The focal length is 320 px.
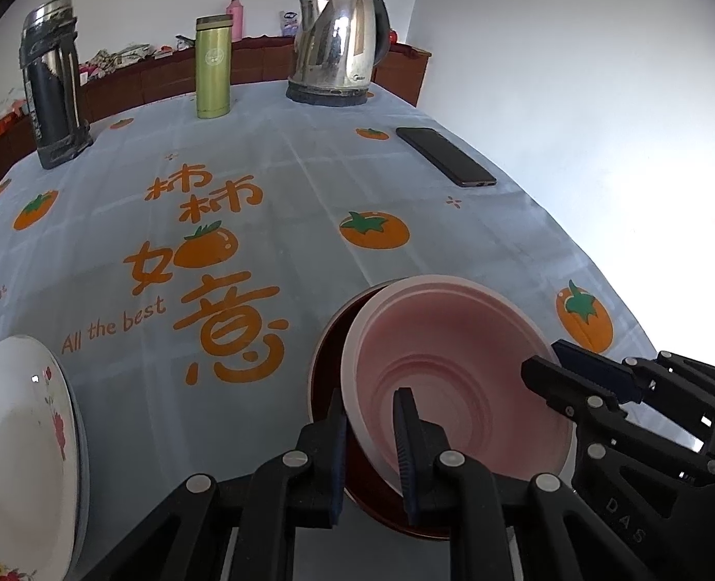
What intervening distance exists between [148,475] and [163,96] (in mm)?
2258

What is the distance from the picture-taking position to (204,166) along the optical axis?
32.2 centimetres

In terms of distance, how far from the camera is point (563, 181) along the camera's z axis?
1258 mm

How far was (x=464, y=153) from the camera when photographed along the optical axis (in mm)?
423

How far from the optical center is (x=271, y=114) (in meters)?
0.45

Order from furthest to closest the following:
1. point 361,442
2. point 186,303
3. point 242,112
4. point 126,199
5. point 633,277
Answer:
point 633,277 > point 242,112 > point 126,199 > point 186,303 > point 361,442

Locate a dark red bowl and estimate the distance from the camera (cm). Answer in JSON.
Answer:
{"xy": [325, 373], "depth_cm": 12.8}

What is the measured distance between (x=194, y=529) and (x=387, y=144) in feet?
1.48

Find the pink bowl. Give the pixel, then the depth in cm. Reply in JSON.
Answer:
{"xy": [461, 373], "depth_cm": 17.0}

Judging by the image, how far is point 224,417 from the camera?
0.518 ft

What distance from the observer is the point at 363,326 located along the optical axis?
0.417 feet

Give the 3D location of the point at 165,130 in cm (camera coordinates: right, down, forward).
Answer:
(-30.7, -26.3, 39.5)

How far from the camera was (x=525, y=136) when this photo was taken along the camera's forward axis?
4.572 feet

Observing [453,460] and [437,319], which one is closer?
[453,460]

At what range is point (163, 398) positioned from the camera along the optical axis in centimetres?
15.7

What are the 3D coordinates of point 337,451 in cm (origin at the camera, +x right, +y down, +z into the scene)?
(-0.6, 4.5, 8.1)

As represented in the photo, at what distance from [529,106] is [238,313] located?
178.1 cm

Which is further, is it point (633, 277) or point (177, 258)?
point (633, 277)

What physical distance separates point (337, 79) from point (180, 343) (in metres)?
0.51
